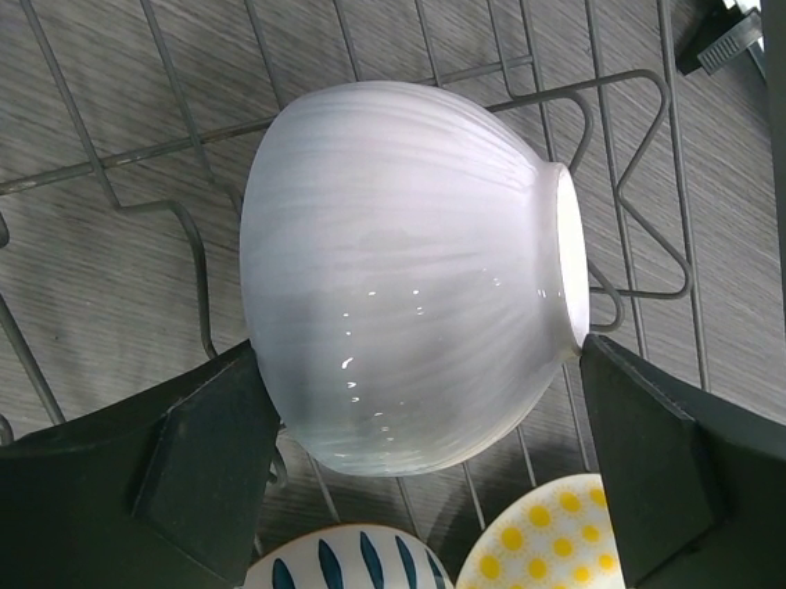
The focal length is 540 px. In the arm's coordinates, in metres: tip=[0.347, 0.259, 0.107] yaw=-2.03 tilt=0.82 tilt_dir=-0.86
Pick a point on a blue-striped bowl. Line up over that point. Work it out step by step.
Blue-striped bowl: pixel (358, 568)
Where the gripper would land: (435, 346)
Error right in the image ~ -0.016 m
Error up in the image ~ -0.086 m
Image right, in the arm's axes = (cos(yaw), sin(yaw)) = (cos(-2.03), sin(-2.03)) = (-0.443, -0.896)
Image up, in the arm's axes = (-sin(yaw), cos(yaw)) = (0.896, -0.443)
Move = error right * image right + error up * image up = -0.016 * (-0.443, -0.896) + (-0.086) * (0.896, -0.443) = (-0.070, 0.052) m
Target = tip + move = (0.347, 0.259) + (-0.070, 0.052) = (0.277, 0.311) m
Length of the move = sqrt((-0.070)**2 + 0.052**2) = 0.087 m
Lined up before the move (within 0.02 m)? 0.087 >= 0.02, so no
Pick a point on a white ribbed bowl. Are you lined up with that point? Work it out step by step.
White ribbed bowl: pixel (413, 277)
Where the gripper would land: (435, 346)
Error right in the image ~ -0.016 m
Error up in the image ~ 0.022 m
Image right, in the arm's axes = (cos(yaw), sin(yaw)) = (cos(-2.03), sin(-2.03)) = (-0.443, -0.896)
Image up, in the arm's axes = (-sin(yaw), cos(yaw)) = (0.896, -0.443)
Move = error right * image right + error up * image up = -0.016 * (-0.443, -0.896) + 0.022 * (0.896, -0.443) = (0.027, 0.005) m
Target = tip + move = (0.347, 0.259) + (0.027, 0.005) = (0.374, 0.264) m
Length of the move = sqrt(0.027**2 + 0.005**2) = 0.027 m
Lined up (within 0.02 m)? 0.027 >= 0.02, so no
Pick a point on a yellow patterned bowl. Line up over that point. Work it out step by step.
Yellow patterned bowl: pixel (544, 559)
Where the gripper would land: (435, 346)
Error right in the image ~ 0.067 m
Error up in the image ~ -0.111 m
Image right, in the arm's axes = (cos(yaw), sin(yaw)) = (cos(-2.03), sin(-2.03)) = (-0.443, -0.896)
Image up, in the arm's axes = (-sin(yaw), cos(yaw)) = (0.896, -0.443)
Move = error right * image right + error up * image up = 0.067 * (-0.443, -0.896) + (-0.111) * (0.896, -0.443) = (-0.129, -0.011) m
Target = tip + move = (0.347, 0.259) + (-0.129, -0.011) = (0.218, 0.248) m
Length of the move = sqrt((-0.129)**2 + (-0.011)**2) = 0.129 m
Lined up before the move (within 0.02 m)? 0.129 >= 0.02, so no
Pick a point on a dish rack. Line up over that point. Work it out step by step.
Dish rack: pixel (519, 74)
Where the gripper would land: (435, 346)
Error right in the image ~ 0.075 m
Error up in the image ~ 0.097 m
Image right, in the arm's axes = (cos(yaw), sin(yaw)) = (cos(-2.03), sin(-2.03)) = (-0.443, -0.896)
Image up, in the arm's axes = (-sin(yaw), cos(yaw)) = (0.896, -0.443)
Move = error right * image right + error up * image up = 0.075 * (-0.443, -0.896) + 0.097 * (0.896, -0.443) = (0.054, -0.110) m
Target = tip + move = (0.347, 0.259) + (0.054, -0.110) = (0.401, 0.149) m
Length of the move = sqrt(0.054**2 + (-0.110)**2) = 0.123 m
Lined up before the move (within 0.02 m)? 0.123 >= 0.02, so no
